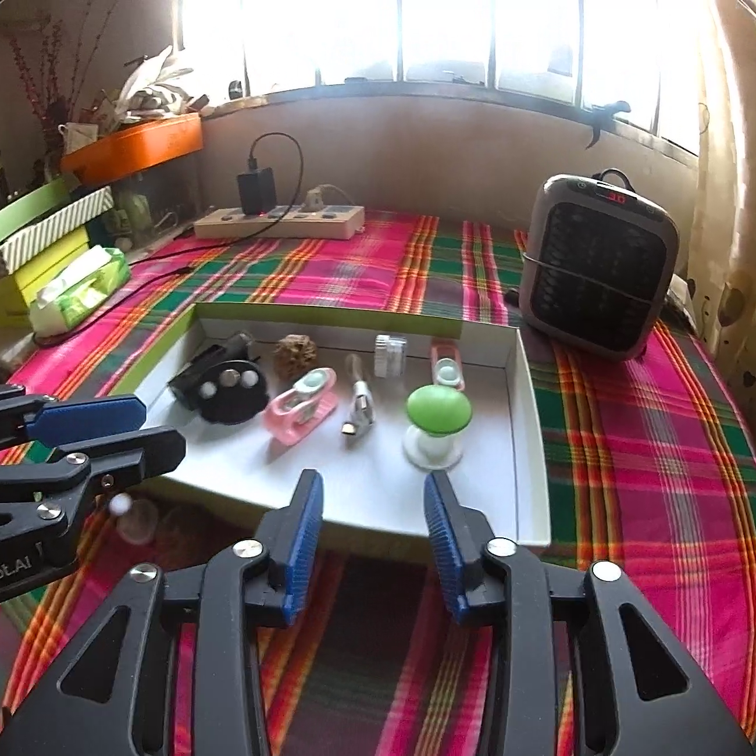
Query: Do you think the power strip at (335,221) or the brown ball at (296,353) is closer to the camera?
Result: brown ball
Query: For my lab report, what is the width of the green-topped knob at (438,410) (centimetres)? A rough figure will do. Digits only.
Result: 3
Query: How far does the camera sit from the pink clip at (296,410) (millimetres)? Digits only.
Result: 187
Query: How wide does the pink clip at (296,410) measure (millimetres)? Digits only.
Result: 26
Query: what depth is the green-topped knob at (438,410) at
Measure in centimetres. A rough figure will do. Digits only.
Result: 17
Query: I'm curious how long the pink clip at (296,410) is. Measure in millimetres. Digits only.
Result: 46
